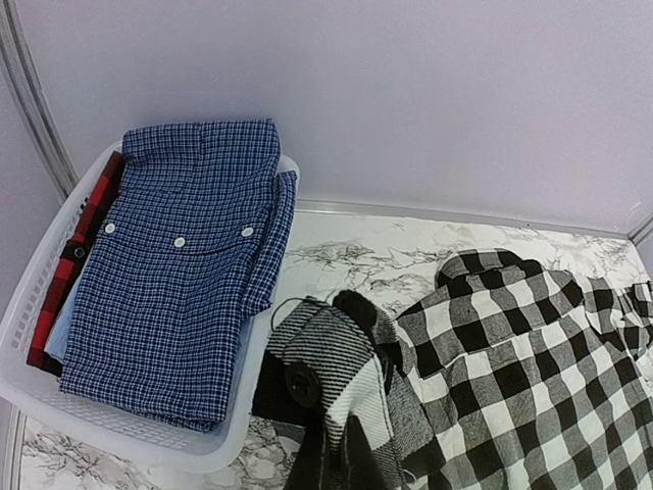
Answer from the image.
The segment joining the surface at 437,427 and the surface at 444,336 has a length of 0.116 meters.
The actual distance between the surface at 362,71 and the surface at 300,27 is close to 0.088 meters.
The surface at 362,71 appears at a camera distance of 0.352 meters.
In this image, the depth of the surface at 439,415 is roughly 0.349 meters.
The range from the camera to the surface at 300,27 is 0.306 meters.
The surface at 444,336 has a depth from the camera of 0.410 meters.
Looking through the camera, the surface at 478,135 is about 0.427 meters away.
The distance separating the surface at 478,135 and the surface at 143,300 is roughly 0.460 meters.
